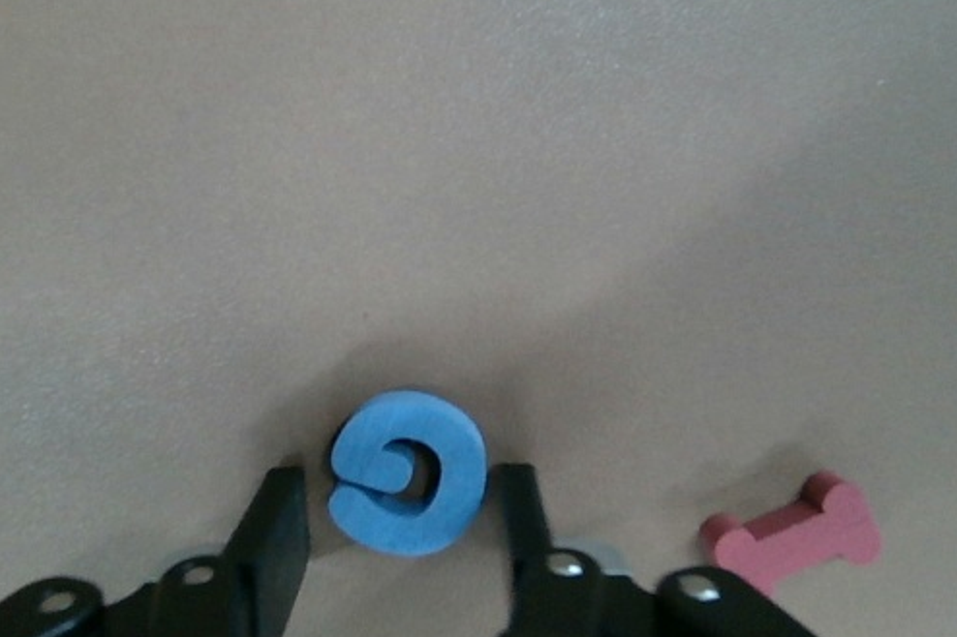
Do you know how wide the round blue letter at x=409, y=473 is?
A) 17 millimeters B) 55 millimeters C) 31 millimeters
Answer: C)
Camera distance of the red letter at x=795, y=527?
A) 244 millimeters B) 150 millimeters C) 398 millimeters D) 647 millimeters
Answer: B)
